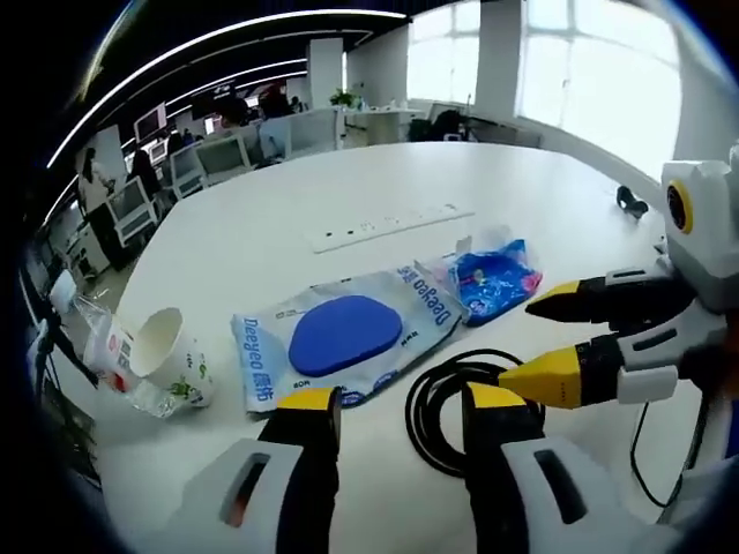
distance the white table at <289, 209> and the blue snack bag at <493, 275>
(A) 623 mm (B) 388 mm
B
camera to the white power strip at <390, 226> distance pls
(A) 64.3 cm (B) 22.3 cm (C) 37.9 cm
C
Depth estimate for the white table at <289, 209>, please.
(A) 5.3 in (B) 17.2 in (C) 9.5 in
B
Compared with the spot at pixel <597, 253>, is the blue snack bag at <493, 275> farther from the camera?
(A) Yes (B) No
B
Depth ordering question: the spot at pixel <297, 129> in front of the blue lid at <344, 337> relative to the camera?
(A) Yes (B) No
B
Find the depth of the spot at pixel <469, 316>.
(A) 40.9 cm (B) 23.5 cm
B
